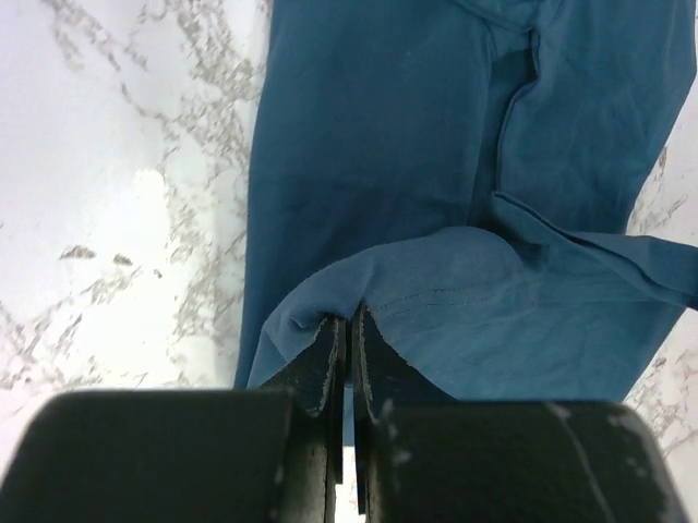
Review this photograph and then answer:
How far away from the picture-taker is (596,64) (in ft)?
0.75

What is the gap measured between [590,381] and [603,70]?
19.3cm

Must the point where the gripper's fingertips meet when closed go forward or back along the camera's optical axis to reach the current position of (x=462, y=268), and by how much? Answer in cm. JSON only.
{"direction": "forward", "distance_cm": 4.0}

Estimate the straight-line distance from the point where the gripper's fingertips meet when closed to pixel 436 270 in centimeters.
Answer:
5.2

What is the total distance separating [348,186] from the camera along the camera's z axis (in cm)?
22.9

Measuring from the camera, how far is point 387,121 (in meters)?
0.23

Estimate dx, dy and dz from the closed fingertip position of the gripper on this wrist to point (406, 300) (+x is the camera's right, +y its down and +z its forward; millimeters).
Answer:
(23, -3, 32)

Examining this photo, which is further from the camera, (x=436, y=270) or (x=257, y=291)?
(x=257, y=291)

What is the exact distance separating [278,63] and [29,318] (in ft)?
0.60

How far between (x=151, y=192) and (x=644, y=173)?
0.29m

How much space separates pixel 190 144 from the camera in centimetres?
21.5

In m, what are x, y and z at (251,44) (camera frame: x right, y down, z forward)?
(-0.051, -0.108, 0.209)

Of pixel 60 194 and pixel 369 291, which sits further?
pixel 60 194

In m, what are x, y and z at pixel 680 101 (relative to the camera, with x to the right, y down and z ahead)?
(0.191, -0.095, 0.249)

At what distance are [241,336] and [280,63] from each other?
14.2 centimetres

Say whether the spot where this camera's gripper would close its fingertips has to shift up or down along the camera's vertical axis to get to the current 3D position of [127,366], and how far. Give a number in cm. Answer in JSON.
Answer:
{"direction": "down", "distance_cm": 4.0}

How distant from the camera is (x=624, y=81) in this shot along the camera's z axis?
0.23 m

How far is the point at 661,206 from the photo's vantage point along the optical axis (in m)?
0.29

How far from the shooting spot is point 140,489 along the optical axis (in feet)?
0.10

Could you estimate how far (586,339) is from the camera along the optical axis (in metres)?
0.27

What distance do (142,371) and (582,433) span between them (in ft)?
0.84

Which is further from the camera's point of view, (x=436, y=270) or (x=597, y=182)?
(x=597, y=182)

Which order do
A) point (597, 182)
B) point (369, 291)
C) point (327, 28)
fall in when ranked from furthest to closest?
point (597, 182), point (327, 28), point (369, 291)

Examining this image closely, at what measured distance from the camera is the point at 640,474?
3.0 centimetres

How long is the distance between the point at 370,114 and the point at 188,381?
0.18 meters

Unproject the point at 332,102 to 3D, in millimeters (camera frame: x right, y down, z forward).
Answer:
(-12, -81, 217)

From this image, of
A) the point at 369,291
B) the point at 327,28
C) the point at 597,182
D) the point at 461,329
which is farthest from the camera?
the point at 597,182
